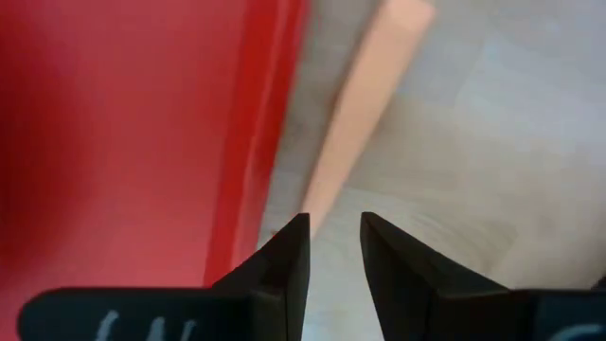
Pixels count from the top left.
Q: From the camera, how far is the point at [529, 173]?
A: 14.0 centimeters
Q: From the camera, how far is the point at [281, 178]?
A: 13.4 centimeters
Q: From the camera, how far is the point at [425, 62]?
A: 11.6 centimeters
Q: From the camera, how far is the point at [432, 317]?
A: 5.7 centimeters
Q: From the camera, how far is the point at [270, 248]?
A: 7.5 centimeters
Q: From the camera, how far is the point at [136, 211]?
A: 13.7 centimeters
